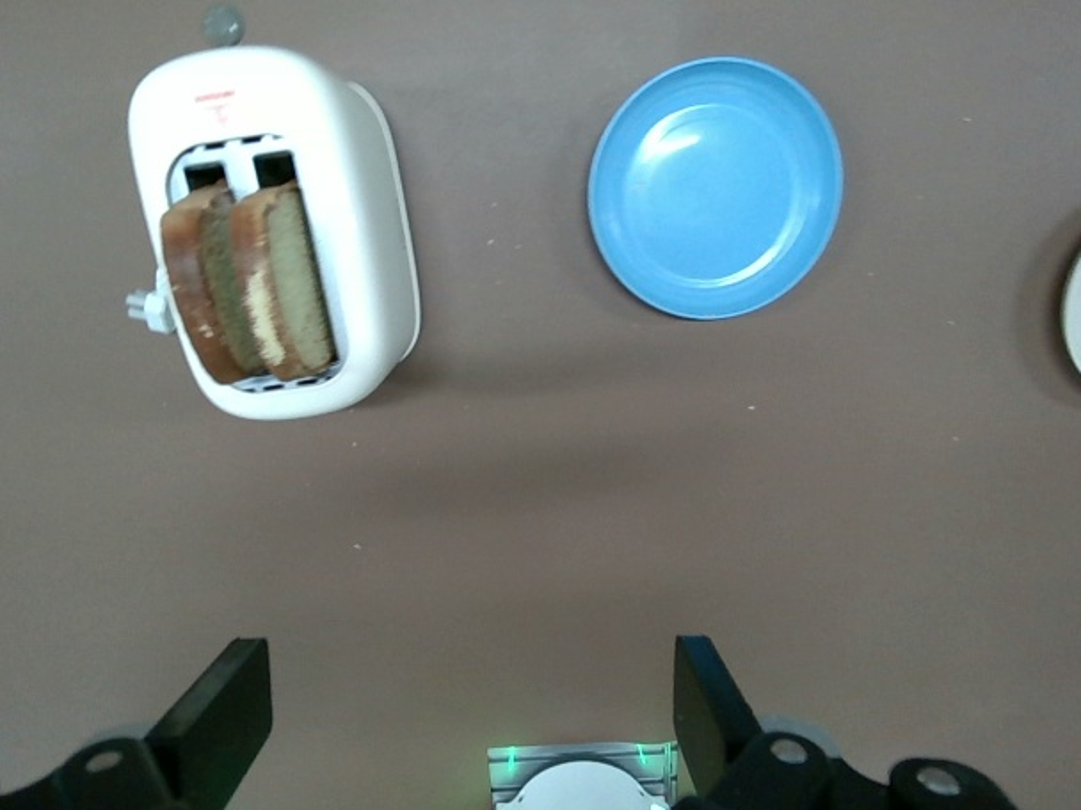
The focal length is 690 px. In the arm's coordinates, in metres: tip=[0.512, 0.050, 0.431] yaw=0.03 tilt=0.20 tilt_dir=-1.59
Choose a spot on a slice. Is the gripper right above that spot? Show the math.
Slice: pixel (272, 251)
Spot straight below the gripper: (509, 315)
Offset right in the picture ≈ -0.117 m
Offset up in the picture ≈ 0.077 m
Picture right, in the arm's axes = (cos(yaw), sin(yaw)) = (cos(0.03), sin(0.03)) = (1.000, 0.030)
Picture up, in the arm's axes = (-sin(yaw), cos(yaw)) = (-0.030, 1.000)
Move = offset right * picture right + offset up * picture up = -0.117 * (1.000, 0.030) + 0.077 * (-0.030, 1.000) = (-0.119, 0.073) m
New position = tip + move = (0.512, 0.050) + (-0.119, 0.073) = (0.393, 0.123) m
Length of the move = sqrt((-0.119)^2 + 0.073^2) = 0.140 m
Lined up (within 0.02 m)? 0.140 >= 0.02, so no
